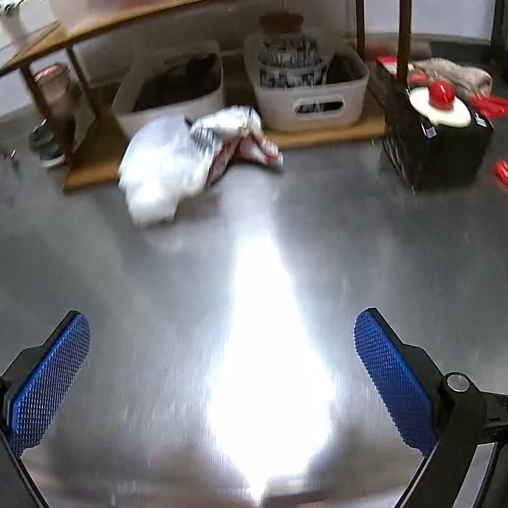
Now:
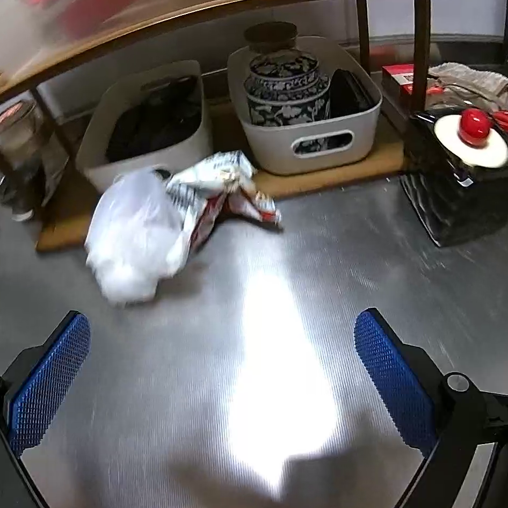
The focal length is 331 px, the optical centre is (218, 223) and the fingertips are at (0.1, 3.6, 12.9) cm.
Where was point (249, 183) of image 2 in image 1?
[259, 131]
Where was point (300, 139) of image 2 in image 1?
[300, 101]
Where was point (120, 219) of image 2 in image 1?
[151, 150]
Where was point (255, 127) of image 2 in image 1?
[264, 90]
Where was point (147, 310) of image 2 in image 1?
[165, 231]
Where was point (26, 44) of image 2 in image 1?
[79, 8]
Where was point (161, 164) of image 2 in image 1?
[186, 114]
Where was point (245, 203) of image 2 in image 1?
[254, 147]
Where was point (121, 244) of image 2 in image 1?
[151, 169]
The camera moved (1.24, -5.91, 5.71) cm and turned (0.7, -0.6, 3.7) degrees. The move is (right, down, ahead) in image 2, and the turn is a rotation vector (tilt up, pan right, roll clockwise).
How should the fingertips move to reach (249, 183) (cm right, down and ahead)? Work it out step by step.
In image 1: (259, 131)
Lens distortion: too large to triangulate
Depth by eye: about 26.8 cm
Right of the camera = (x - centre x) * depth / focal length = (249 - 218) * 26.8 / 331 = 2.5 cm
Down from the camera = (y - centre y) * depth / focal length = (183 - 223) * 26.8 / 331 = -3.2 cm
From the fingertips = (right, down, depth) - fingertips = (2.5, -3.2, 26.8) - (0.1, 3.6, 12.9) = (2.4, -6.8, 13.9) cm
Between the fingers? no
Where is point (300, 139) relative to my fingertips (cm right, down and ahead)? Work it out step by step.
In image 1: (300, 101)
Lens distortion: too large to triangulate
Depth by eye: about 28.0 cm
Right of the camera: about 7.2 cm
Down from the camera: about -7.5 cm
From the fingertips = (right, down, depth) - fingertips = (7.2, -7.5, 28.0) - (0.1, 3.6, 12.9) = (7.1, -11.1, 15.1) cm
Between the fingers? no
